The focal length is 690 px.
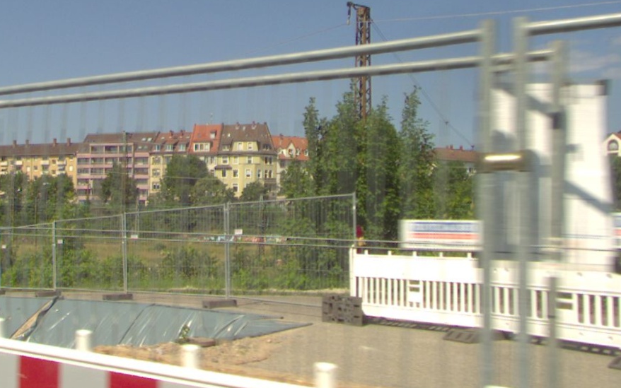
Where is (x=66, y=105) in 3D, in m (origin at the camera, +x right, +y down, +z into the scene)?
(-1.01, -0.35, 2.75)

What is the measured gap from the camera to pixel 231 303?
13.6m

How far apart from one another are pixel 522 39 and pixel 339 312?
30.7 ft

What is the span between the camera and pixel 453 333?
31.7 feet

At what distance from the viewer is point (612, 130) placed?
2448 millimetres

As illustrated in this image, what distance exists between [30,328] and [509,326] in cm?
1019

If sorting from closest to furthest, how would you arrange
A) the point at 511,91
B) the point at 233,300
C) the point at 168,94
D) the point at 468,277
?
the point at 511,91 → the point at 168,94 → the point at 468,277 → the point at 233,300

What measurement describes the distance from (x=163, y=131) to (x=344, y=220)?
53.4 feet

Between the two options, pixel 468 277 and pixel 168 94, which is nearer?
pixel 168 94

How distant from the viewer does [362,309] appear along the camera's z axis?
1086cm

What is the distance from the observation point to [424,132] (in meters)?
19.4

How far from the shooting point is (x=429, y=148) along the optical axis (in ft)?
65.2

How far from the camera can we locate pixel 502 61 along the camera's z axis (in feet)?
7.07

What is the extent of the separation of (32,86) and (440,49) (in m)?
1.65

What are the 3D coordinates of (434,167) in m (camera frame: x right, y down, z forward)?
(3.17, -0.67, 19.44)

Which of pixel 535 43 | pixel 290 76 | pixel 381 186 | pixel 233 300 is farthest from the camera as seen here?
pixel 381 186

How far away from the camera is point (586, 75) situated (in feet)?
7.28

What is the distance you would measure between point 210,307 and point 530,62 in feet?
38.5

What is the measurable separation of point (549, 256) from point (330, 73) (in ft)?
2.95

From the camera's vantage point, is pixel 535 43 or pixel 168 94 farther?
pixel 168 94

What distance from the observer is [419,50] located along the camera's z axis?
2.21 metres

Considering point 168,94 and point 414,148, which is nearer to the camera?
point 168,94

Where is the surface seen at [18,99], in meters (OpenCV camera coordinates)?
(-1.32, -0.42, 2.97)
